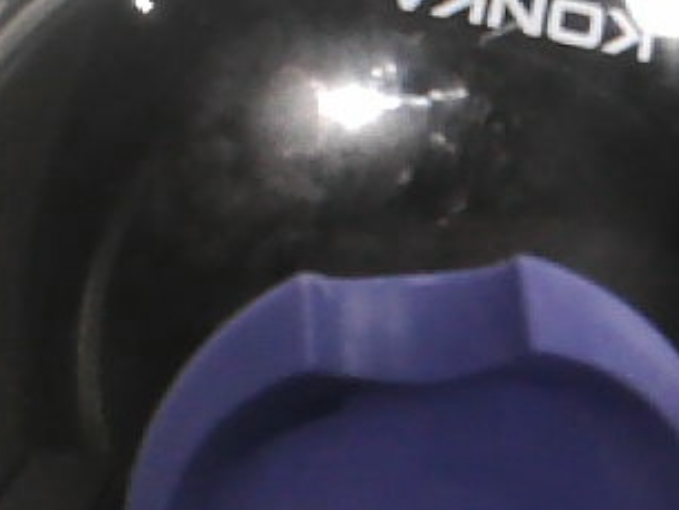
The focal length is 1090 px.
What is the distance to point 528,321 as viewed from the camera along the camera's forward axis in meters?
0.096

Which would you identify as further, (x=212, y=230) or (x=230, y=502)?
(x=212, y=230)

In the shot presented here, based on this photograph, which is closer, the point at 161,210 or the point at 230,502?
the point at 230,502

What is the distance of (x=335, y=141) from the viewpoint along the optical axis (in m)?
0.156

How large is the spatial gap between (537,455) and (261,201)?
0.067 meters

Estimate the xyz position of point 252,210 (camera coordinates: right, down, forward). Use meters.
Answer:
(-0.012, -0.006, 0.158)

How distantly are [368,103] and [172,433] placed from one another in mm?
67

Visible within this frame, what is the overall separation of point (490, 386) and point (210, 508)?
2.9 centimetres

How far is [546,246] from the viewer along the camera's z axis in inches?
6.04

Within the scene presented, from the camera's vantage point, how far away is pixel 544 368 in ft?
0.322

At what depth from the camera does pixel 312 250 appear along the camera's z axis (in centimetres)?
15.7

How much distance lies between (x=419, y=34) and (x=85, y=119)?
5.0 centimetres

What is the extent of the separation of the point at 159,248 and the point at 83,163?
17mm

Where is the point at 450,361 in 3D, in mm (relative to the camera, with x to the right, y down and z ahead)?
(10, 10, 99)

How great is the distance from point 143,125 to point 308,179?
2.5 cm

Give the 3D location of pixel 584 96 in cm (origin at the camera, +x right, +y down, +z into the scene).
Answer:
(3.4, -2.2, 15.2)

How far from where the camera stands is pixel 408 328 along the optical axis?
0.101 m

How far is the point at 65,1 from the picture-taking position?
160mm

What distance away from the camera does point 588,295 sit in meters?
0.100

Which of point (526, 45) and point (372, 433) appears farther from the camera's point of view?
point (526, 45)

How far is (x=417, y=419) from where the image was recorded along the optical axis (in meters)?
0.105
